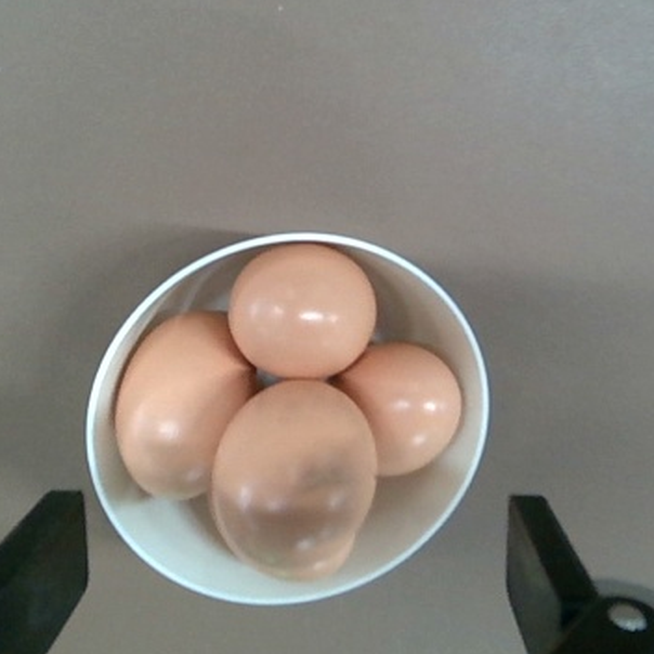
With this view, which vertical direction should the gripper go to line up with the white bowl at x=170, y=534? Format: JSON
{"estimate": "down"}

The white bowl at x=170, y=534 is the goal: which vertical direction on screen gets the brown egg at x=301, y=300 there? Format: JSON
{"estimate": "down"}

Suppose the gripper doesn't move. Would the white bowl at x=170, y=534 need to move left to come in line with it? Format: JSON
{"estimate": false}

Where the white bowl at x=170, y=534 is the reference, is the brown egg right or left of it in the photo? Format: JSON
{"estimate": "right"}

